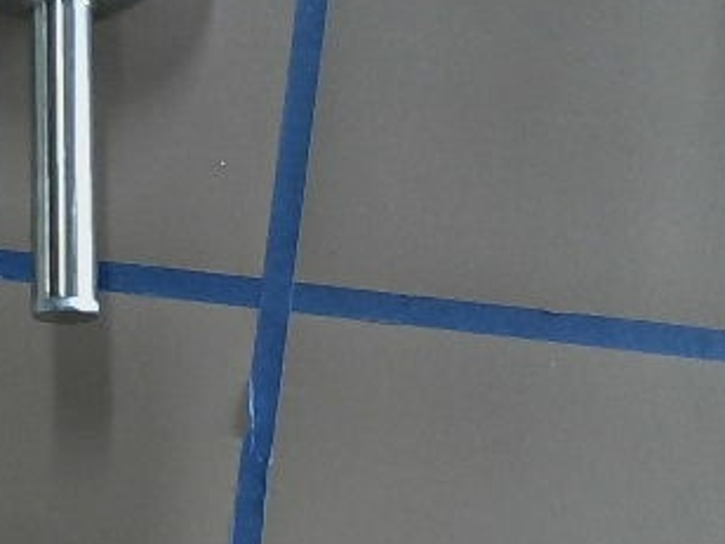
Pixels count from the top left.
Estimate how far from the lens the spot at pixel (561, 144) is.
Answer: 36.6 centimetres.
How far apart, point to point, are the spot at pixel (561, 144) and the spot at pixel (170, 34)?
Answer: 13.2 centimetres.
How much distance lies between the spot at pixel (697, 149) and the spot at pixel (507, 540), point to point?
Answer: 14.0 centimetres.
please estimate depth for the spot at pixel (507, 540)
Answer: 34.8 centimetres.
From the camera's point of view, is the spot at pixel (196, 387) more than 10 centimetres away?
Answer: Yes.
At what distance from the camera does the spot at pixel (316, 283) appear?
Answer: 35.4 centimetres.
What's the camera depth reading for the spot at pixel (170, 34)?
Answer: 36.1 centimetres.
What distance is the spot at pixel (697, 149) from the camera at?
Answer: 37.0 centimetres.
